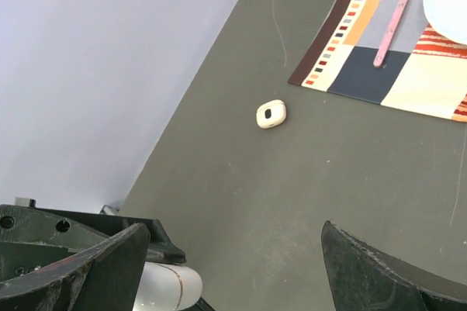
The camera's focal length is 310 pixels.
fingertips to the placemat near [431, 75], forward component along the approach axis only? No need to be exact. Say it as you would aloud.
thirty centimetres
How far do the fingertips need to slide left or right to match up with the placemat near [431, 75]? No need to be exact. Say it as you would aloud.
right by twenty-six centimetres
